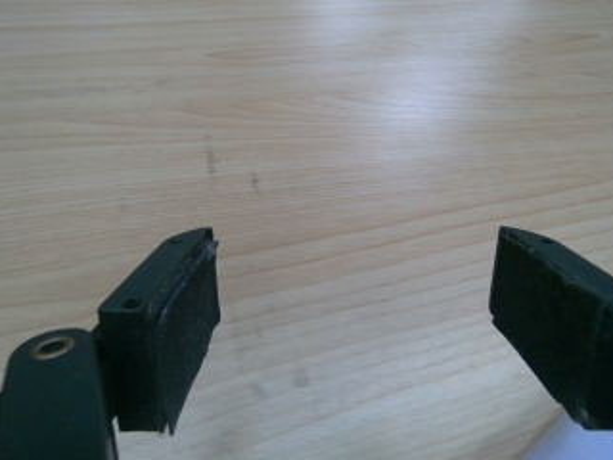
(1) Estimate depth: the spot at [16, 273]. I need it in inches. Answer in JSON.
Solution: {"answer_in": 6.7}
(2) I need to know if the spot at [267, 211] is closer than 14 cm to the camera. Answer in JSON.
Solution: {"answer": false}
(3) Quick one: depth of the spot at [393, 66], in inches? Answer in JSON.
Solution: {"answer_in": 11.4}
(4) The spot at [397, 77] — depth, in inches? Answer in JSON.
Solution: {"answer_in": 11.0}
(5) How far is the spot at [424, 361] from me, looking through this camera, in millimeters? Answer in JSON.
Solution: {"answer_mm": 164}
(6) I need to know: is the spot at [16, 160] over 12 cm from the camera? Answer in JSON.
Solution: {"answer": true}
